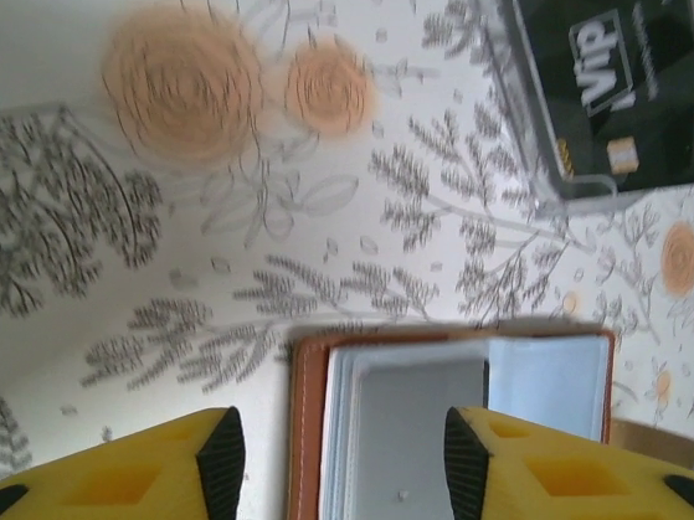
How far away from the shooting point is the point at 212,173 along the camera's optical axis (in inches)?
4.98

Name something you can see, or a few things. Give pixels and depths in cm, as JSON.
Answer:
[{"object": "dark card", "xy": [628, 77], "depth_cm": 16.1}]

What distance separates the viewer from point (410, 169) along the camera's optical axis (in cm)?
16.1

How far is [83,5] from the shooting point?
10.9 cm

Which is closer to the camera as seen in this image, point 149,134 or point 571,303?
point 149,134

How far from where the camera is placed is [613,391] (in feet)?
0.76

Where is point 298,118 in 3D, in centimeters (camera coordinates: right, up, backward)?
(-1.4, 4.1, -13.9)

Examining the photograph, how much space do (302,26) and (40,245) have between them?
9.1cm

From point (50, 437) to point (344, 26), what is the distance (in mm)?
136

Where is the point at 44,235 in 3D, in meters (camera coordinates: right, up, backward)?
(-0.069, 0.006, -0.107)

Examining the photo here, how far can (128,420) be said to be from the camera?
11.8cm

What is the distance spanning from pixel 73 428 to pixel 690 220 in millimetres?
298

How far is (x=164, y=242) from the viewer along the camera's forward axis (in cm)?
12.1

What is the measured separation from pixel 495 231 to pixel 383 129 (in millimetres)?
62

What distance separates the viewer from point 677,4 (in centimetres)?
14.5

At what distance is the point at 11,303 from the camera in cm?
10.4

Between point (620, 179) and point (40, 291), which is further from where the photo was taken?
point (620, 179)

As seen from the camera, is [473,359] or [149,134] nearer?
[149,134]
